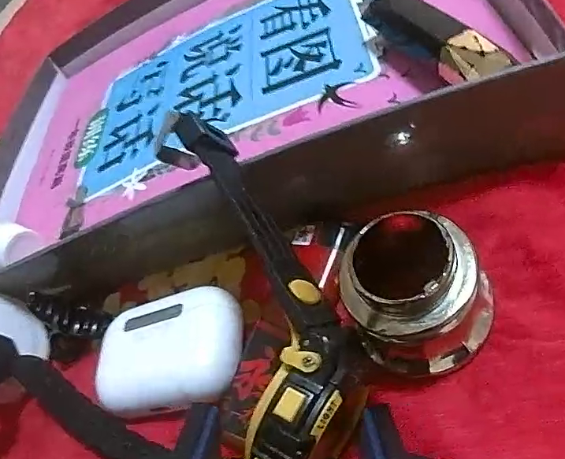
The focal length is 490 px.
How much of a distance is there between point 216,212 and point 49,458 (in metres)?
0.116

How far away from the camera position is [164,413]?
0.507ft

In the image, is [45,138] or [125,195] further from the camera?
[45,138]

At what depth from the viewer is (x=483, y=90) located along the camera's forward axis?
0.408 feet

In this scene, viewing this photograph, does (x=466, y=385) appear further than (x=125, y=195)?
No

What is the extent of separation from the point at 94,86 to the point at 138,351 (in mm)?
236

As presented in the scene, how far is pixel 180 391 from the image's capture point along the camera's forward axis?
147 mm

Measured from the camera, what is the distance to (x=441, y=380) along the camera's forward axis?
0.403ft

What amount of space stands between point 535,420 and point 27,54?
1.905 ft

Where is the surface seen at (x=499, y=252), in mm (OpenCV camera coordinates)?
(64, 6, 134)

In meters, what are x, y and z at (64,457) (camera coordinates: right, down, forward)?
(-0.084, 0.084, 0.156)

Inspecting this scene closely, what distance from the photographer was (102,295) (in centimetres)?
20.3

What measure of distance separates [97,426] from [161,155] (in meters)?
0.093

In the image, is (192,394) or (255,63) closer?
(192,394)

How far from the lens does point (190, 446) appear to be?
0.096 metres

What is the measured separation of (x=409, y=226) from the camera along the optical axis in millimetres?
120

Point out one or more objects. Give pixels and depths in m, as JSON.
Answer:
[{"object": "grey cardboard tray", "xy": [460, 143], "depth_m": 0.141}, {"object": "yellow-and-black tape measure", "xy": [302, 420], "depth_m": 0.097}]

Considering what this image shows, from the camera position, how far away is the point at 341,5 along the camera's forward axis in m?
0.234
